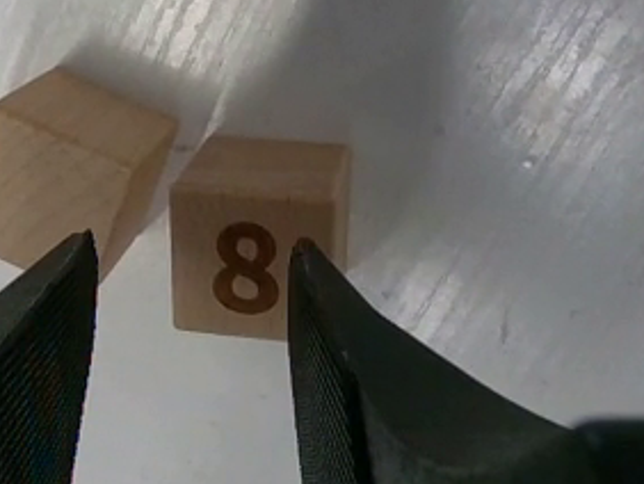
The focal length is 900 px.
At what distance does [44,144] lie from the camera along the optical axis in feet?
0.52

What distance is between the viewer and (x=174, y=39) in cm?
17.6

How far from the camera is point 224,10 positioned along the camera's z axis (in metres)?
0.17

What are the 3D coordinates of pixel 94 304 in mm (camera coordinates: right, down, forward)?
(-37, 10, 144)

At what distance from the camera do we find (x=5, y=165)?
16.0cm

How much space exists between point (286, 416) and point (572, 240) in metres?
0.07

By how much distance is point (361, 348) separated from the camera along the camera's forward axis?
9.8cm

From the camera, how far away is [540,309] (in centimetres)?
19.1

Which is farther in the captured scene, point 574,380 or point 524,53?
point 574,380

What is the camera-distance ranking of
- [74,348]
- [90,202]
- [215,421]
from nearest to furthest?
[74,348]
[90,202]
[215,421]

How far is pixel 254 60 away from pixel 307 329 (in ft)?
0.28

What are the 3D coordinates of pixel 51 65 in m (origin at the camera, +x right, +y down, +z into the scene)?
(-0.057, -0.037, 0.181)

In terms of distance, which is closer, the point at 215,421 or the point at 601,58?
the point at 601,58

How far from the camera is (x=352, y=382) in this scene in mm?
88

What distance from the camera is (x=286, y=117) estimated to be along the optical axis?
0.590ft

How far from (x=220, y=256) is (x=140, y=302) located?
0.05 metres

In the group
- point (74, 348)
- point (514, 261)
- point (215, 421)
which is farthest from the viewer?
point (215, 421)

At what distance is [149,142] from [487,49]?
0.07 meters

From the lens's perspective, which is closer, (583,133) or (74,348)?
(74,348)

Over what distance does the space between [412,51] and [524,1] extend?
0.073 ft

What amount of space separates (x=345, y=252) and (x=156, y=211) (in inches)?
1.62

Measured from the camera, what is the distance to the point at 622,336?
7.52 inches

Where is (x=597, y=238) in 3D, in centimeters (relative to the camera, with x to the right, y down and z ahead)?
(5.3, -0.1, 18.3)
